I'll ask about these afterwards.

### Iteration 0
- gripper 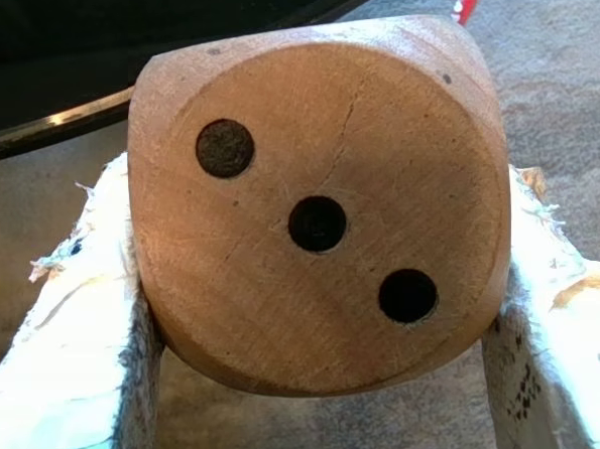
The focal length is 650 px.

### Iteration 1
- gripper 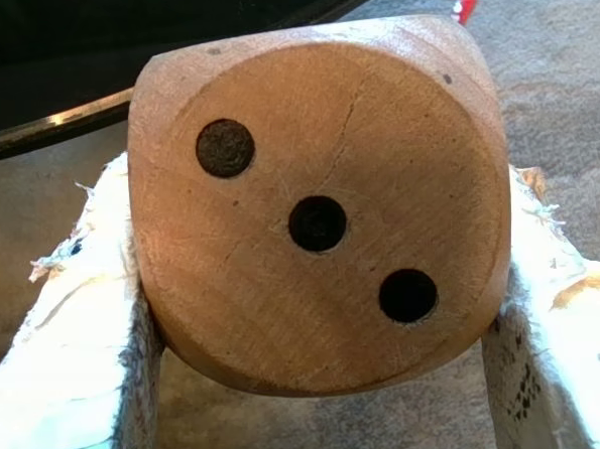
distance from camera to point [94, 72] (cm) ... 23.7
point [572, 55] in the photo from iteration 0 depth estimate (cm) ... 71.9
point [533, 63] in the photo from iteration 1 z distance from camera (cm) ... 71.7
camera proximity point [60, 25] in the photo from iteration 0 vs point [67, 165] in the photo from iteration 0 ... point [60, 25] in the photo from iteration 0
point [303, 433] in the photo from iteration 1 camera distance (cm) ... 62.5
